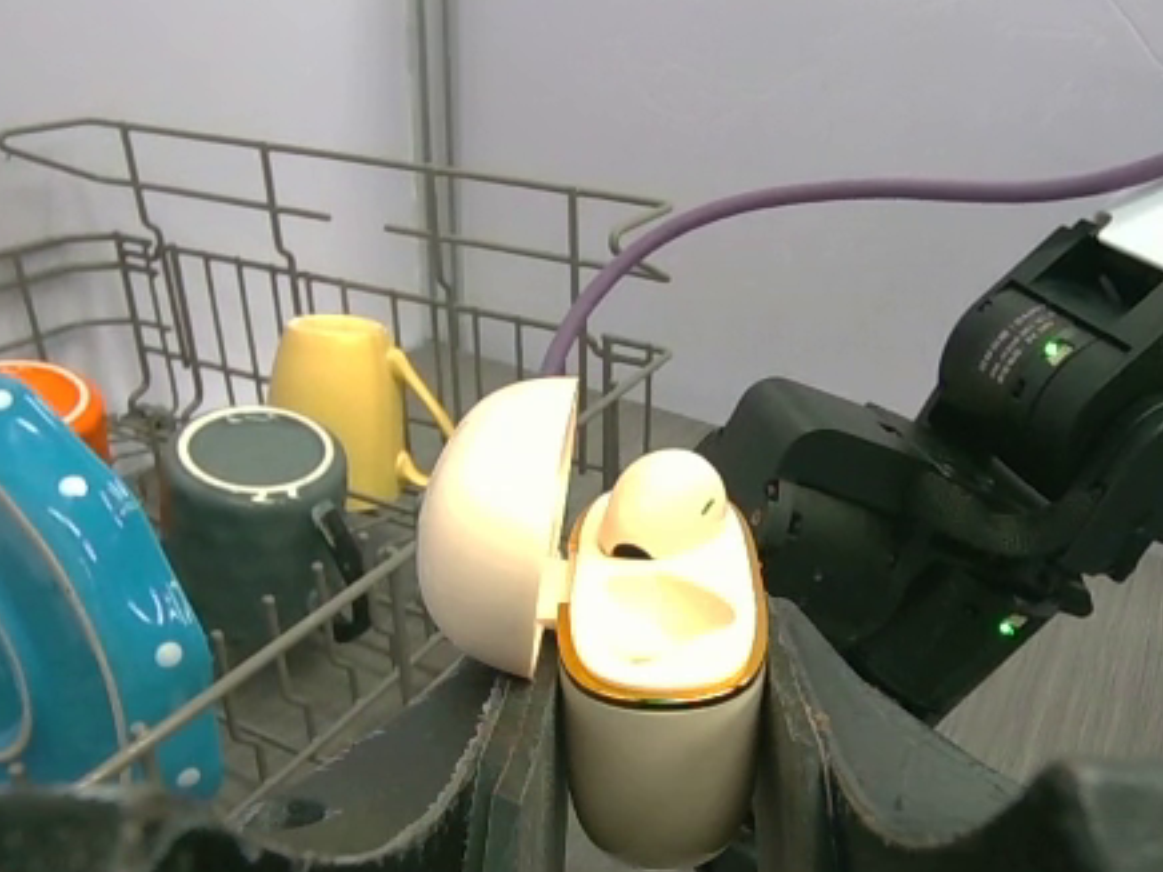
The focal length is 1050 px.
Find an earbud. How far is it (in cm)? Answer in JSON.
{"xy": [668, 505], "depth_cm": 11.7}
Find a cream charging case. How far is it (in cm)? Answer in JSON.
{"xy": [662, 633], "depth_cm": 10.8}
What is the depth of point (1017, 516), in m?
0.292
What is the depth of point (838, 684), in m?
0.105
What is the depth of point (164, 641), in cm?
31.5
